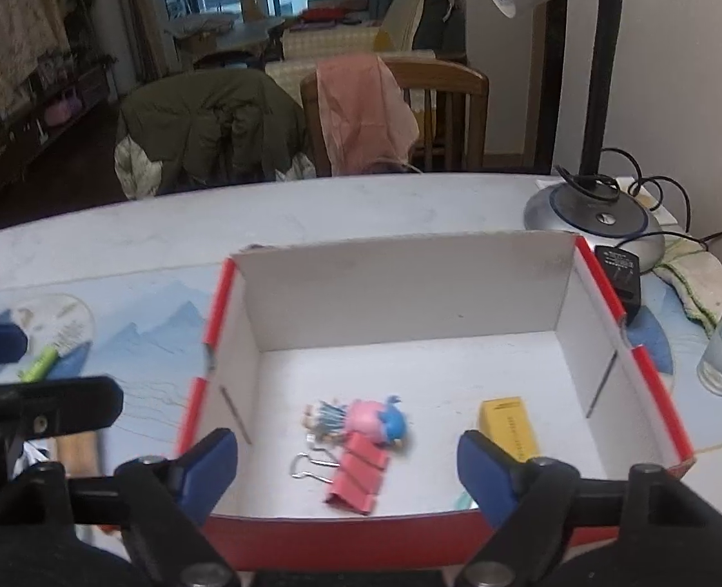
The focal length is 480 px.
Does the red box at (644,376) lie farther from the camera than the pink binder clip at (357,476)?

nope

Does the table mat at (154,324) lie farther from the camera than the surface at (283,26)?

nope

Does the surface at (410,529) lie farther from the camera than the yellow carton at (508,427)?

nope

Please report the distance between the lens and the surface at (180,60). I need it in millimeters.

approx. 4527 mm

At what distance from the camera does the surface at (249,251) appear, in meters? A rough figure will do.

approx. 0.37 m

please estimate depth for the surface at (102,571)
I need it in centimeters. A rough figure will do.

approx. 5 cm

